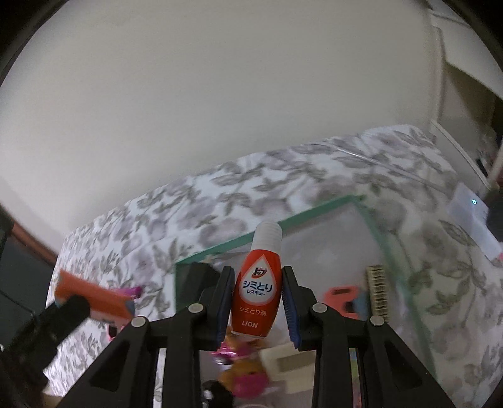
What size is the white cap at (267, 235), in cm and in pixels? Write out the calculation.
Actual span ≈ 1.8 cm
Opposite edges: (254, 234), (281, 238)
Span in the image = √((281 − 254)² + (238 − 234)²) = 27 px
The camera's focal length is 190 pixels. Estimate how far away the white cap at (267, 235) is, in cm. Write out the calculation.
Distance from the camera = focal length × actual span ÷ span in the image = 190 × 1.8 ÷ 27 = 12.7 cm
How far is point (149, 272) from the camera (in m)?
0.27
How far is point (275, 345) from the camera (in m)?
0.16
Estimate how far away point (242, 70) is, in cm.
23.7
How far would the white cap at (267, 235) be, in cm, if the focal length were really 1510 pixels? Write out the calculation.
Distance from the camera = focal length × actual span ÷ span in the image = 1510 × 1.8 ÷ 27 = 100.7 cm
